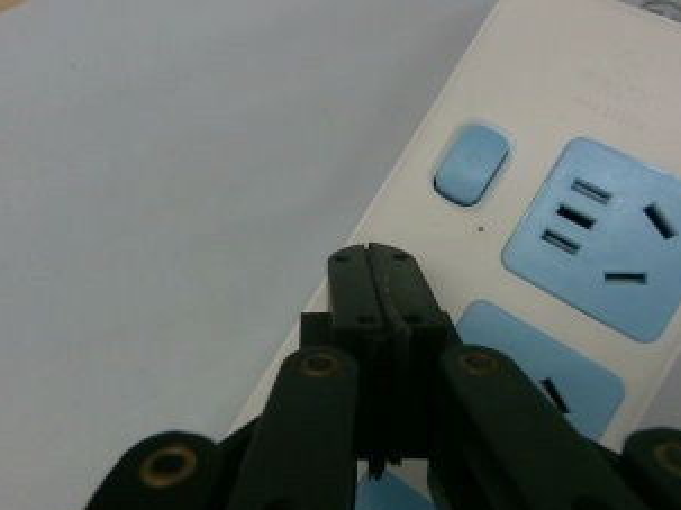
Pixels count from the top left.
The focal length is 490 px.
Input: depth from camera for the blue switch at 470,162
[cm] Leave out the unit.
Output: 11.0
Input: How far away from the viewer does the blue socket at 614,239 sit? [cm] Leave out the unit.
Output: 10.2
Input: The strip at 628,151 closer than 8 centimetres to the lens? True or false?
Output: false
Input: Depth of the spot at pixel 122,286 from the viewer? [cm] Leave out the unit.
Output: 15.9
Input: What depth would a depth sensor at the camera report for the spot at pixel 664,203? [cm] Leave out the unit.
Output: 10.1
Input: Tell me how far into the scene the spot at pixel 351,187 sits, measured from the camera. [cm] Leave out the unit.
Output: 14.9
Input: How far does the strip at 628,151 sit from the spot at pixel 664,203? [cm] Leave out the unit.
Output: 1.3
Input: I'd like to know the distance between the blue socket at 614,239 and the spot at pixel 122,286. [cm] Leave out the unit.
Output: 14.2
